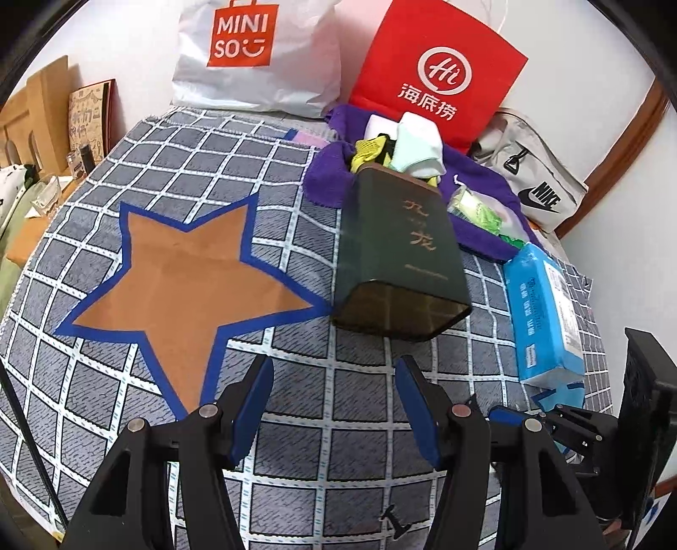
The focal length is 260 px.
Along the camera's viewing axis, point 154,148 is 20 cm out.
Out of point 126,169 and point 331,126, closest to the camera is point 126,169.
Point 501,287 appears at a camera distance of 27 cm.
